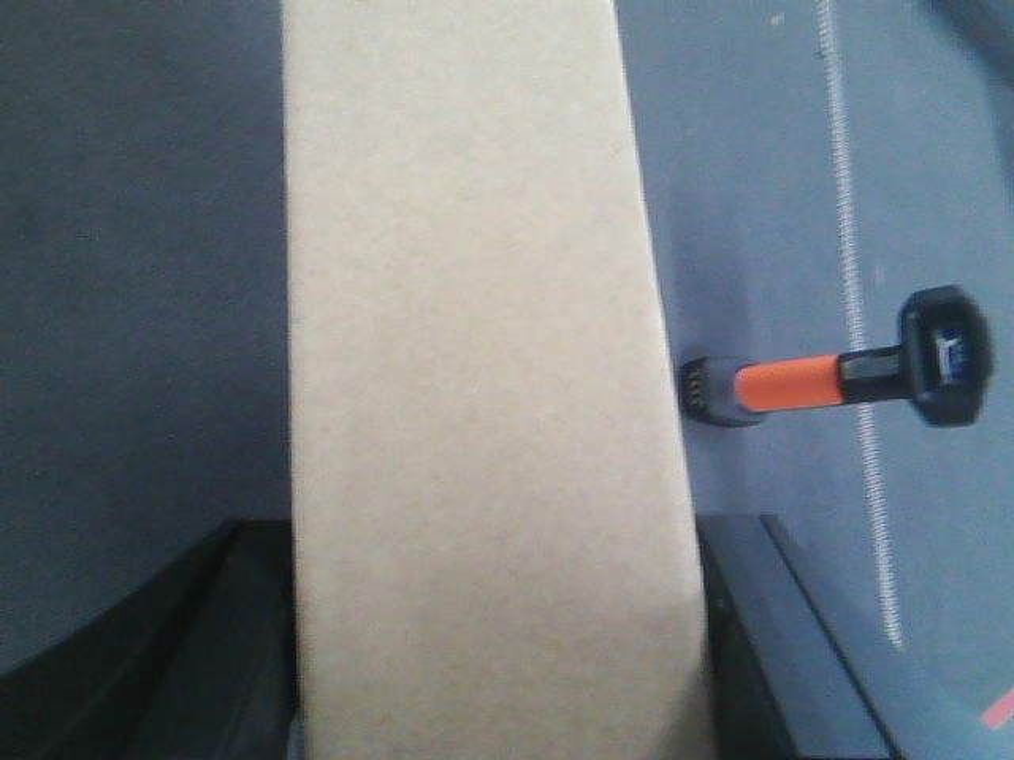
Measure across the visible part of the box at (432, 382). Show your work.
Actual size ≈ 4.3 cm
Opposite edges: (292, 388), (671, 372)
Size in pixels = √((671 - 292)² + (388 - 372)²) = 379 px
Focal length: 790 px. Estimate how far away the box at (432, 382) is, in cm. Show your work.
Distance = focal length · actual size / size in pixels = 790 · 4.3 / 379 = 9.0 cm
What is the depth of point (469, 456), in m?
0.086
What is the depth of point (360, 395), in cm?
8.8
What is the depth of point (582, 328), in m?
0.089
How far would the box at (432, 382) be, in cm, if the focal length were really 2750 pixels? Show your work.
Distance = focal length · actual size / size in pixels = 2750 · 4.3 / 379 = 31.2 cm
